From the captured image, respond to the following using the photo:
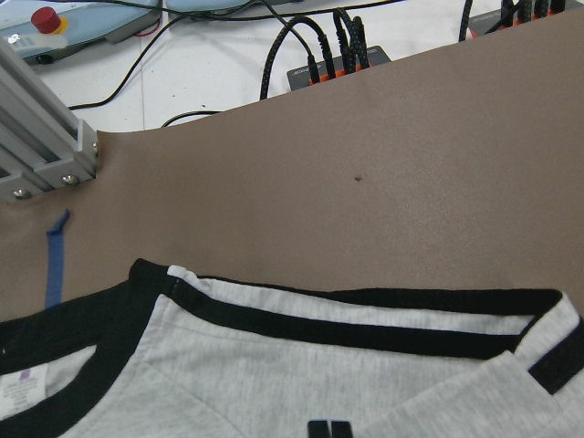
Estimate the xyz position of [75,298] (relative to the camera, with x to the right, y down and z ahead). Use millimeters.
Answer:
(-122, 46, 236)

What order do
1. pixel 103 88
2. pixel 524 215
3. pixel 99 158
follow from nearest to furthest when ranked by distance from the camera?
pixel 524 215 < pixel 99 158 < pixel 103 88

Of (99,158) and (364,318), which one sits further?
(99,158)

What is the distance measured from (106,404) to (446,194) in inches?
8.07

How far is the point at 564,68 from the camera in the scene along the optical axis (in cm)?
25.3

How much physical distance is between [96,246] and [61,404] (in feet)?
0.285

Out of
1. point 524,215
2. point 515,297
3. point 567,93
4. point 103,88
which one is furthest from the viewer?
point 103,88

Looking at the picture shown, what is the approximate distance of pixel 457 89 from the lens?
0.259 m

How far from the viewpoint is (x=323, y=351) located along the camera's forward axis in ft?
0.650

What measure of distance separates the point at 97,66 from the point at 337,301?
0.440 m

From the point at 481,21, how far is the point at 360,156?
24.3cm

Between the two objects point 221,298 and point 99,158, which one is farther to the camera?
point 99,158

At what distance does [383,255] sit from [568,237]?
0.090 meters

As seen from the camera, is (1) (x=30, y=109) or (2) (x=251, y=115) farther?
(2) (x=251, y=115)

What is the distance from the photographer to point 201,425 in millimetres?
195

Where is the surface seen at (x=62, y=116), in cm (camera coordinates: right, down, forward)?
(-13.6, -6.0, 24.9)

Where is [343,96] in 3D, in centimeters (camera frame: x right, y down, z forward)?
(3.3, -7.8, 27.3)

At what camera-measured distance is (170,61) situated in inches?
18.65

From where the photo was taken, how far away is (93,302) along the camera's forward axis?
0.232m

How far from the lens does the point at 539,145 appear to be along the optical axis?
23.3cm

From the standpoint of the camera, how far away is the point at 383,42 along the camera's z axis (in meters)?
0.428

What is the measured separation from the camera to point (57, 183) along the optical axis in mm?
269

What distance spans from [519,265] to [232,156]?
0.564ft
